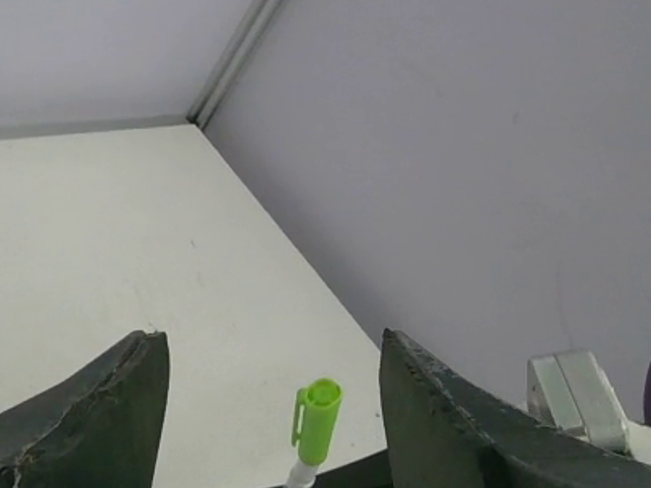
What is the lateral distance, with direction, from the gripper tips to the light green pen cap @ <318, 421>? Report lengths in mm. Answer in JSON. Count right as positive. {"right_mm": 16}
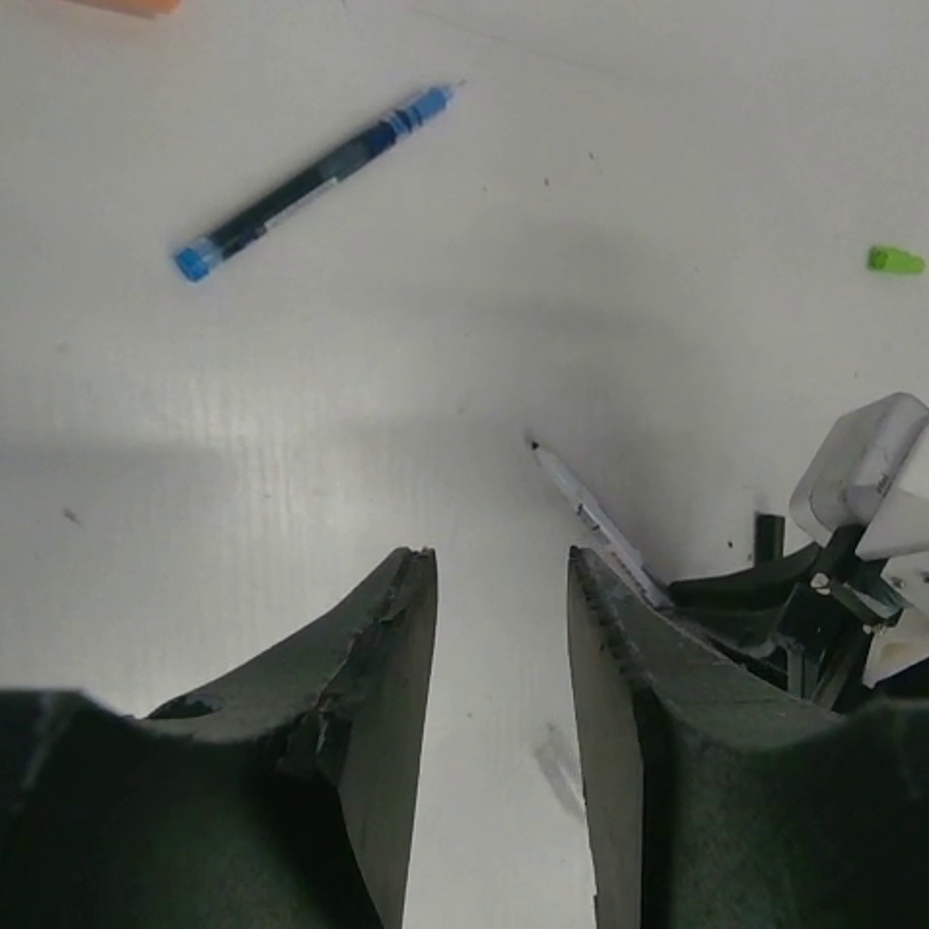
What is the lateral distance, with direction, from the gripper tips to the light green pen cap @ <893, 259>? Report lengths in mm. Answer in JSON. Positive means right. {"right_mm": 217}
